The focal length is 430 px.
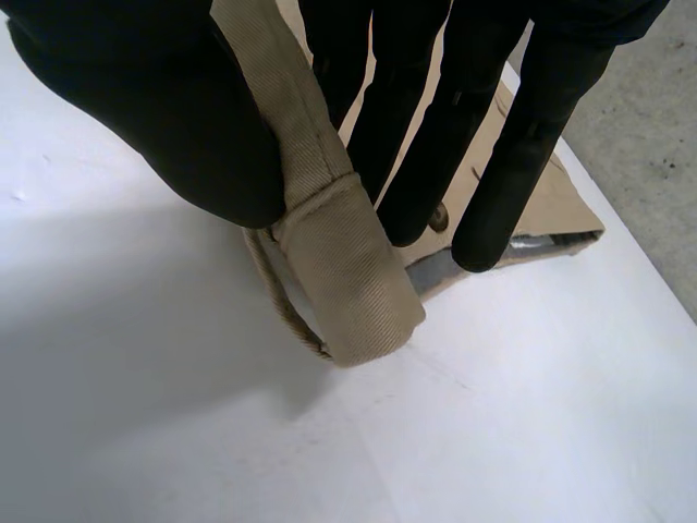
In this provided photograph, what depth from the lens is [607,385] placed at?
0.292m

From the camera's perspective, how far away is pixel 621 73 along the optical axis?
52.8cm

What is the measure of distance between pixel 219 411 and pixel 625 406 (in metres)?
0.288

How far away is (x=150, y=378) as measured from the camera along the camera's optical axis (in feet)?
0.413

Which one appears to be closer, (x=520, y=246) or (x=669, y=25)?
(x=520, y=246)

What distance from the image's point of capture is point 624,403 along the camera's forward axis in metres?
0.295

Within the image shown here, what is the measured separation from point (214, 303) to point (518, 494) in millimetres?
159

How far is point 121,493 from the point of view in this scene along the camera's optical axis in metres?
0.108

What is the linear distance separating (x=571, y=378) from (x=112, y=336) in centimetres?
26.0

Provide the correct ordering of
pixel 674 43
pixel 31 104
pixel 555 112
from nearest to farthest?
pixel 555 112 < pixel 31 104 < pixel 674 43

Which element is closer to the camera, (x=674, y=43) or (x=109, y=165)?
(x=109, y=165)

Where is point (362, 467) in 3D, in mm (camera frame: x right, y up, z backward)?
(6, -75, -152)

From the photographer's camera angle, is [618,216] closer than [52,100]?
No

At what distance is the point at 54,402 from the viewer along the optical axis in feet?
0.361

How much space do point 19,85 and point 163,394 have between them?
119mm

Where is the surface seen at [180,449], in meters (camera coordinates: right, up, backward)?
(-0.047, -0.054, -0.121)

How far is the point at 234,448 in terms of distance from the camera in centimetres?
13.0

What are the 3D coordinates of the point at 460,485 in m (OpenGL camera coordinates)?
(0.047, -0.093, -0.174)

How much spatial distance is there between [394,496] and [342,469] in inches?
0.95

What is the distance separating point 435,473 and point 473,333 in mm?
82

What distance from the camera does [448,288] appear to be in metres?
0.236

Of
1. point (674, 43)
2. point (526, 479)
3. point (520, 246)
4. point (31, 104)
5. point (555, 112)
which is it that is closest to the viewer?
point (555, 112)

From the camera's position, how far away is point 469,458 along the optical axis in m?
0.185
